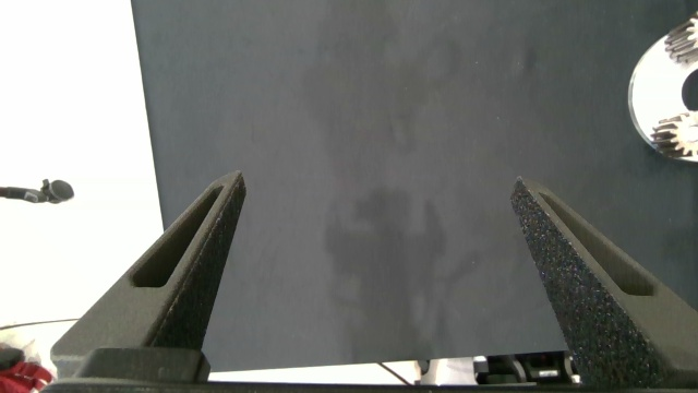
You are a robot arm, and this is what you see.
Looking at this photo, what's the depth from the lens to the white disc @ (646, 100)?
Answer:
Around 36.3 centimetres
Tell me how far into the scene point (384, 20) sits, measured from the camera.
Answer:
Around 39.4 centimetres
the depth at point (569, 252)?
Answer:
Around 9.0 centimetres
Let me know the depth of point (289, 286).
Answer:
Around 41.8 centimetres
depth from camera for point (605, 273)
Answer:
Around 8.0 centimetres
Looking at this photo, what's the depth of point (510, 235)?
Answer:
Around 39.0 centimetres
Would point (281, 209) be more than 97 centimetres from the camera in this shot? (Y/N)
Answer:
N
